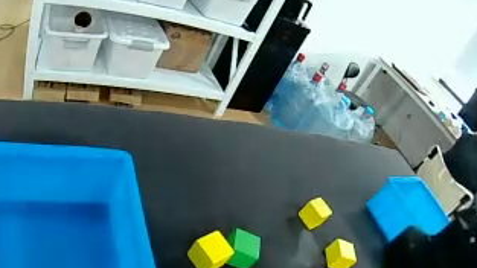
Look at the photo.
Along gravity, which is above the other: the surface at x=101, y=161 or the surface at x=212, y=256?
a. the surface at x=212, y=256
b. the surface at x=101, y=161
b
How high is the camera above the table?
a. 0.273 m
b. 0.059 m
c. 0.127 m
a
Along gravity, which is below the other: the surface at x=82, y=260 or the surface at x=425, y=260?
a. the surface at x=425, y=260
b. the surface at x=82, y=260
b
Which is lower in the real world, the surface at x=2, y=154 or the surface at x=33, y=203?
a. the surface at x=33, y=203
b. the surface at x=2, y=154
a
